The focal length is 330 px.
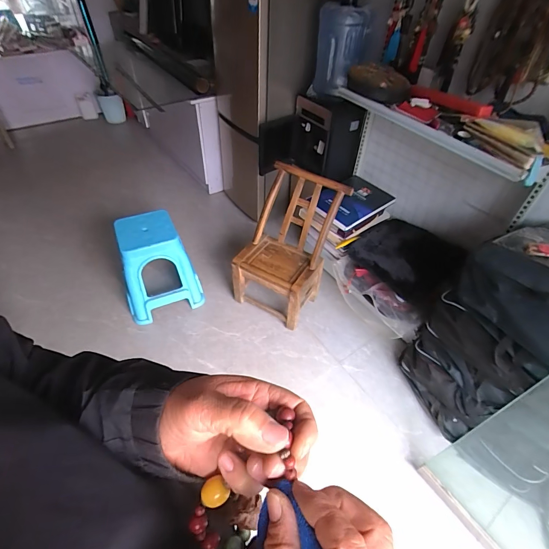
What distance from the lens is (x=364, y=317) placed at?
1740 millimetres

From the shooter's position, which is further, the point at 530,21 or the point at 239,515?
the point at 530,21

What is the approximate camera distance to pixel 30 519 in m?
0.179

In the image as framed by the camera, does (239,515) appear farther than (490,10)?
No

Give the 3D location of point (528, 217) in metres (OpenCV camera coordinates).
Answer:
(1.016, -0.228, 1.314)

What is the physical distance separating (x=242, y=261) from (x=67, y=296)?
121.3 centimetres

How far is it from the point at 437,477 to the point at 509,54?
1.509 meters

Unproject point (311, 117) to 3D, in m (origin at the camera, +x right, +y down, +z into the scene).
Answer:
(0.200, -0.850, 1.777)

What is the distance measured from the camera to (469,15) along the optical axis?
3.665ft

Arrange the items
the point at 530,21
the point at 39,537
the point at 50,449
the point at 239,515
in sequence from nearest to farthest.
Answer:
the point at 39,537 < the point at 50,449 < the point at 239,515 < the point at 530,21

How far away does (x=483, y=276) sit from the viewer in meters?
1.116

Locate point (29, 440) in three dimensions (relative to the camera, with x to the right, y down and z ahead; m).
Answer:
(-0.154, 0.104, 0.207)

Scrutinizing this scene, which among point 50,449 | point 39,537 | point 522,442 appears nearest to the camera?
point 39,537

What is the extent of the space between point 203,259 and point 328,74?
4.366 feet

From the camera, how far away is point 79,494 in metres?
0.209

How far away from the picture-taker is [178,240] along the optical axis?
63.97 inches

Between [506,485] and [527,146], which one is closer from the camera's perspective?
[527,146]

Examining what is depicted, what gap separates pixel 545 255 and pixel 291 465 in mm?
1213

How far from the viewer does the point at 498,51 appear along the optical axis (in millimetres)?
1111

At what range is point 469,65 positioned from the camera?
1.232m

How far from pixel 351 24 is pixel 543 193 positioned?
1023 millimetres

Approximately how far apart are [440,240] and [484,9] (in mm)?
953

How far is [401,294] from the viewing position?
1.586m
